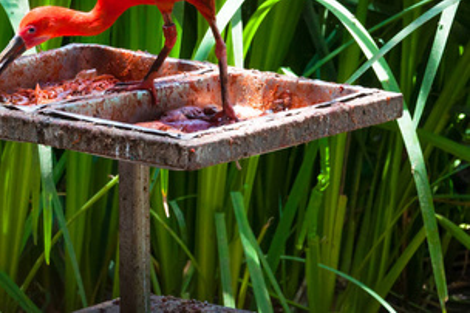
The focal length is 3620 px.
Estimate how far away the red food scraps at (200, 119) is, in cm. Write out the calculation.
Edge pixels: (139, 122), (251, 118)
True span ≈ 19.3 cm
Span in pixels = √((251 - 139)² + (122 - 118)²) = 112 px
Distance = focal length × true span / span in pixels = 3620 × 19.3 / 112 = 623.8 cm
